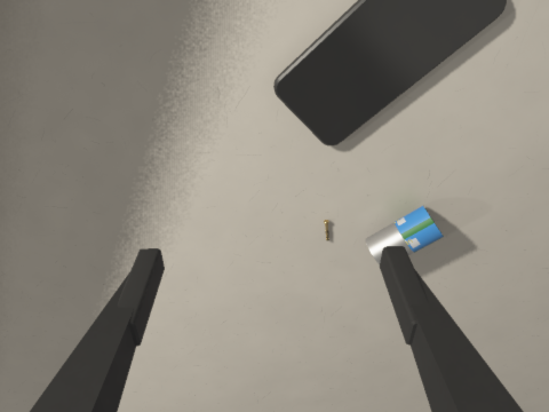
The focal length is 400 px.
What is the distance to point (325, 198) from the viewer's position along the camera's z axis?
0.362 metres

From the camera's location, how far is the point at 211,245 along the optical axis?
0.384 meters

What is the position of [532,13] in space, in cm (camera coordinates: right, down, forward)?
(17.7, -13.2, 28.1)

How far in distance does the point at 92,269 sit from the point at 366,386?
1.332ft

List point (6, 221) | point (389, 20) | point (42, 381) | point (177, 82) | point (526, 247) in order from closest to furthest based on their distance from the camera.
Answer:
point (389, 20), point (177, 82), point (6, 221), point (526, 247), point (42, 381)

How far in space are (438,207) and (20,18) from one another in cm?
36.2

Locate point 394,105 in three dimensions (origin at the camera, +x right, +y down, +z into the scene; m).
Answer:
(0.092, -0.077, 0.313)

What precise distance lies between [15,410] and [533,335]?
692 mm

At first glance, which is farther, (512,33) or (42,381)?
(42,381)

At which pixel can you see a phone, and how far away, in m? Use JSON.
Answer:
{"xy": [375, 58], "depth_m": 0.281}

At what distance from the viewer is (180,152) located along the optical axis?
32.1cm

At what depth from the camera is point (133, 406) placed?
1.815 ft

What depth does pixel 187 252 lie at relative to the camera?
1.269ft

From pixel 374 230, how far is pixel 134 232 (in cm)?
22.7

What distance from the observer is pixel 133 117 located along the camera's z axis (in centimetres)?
29.9

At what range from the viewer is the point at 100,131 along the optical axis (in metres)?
0.303

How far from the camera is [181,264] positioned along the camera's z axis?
1.300 ft

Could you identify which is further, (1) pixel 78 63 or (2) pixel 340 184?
(2) pixel 340 184

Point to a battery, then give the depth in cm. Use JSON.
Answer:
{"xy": [406, 234], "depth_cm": 36.0}
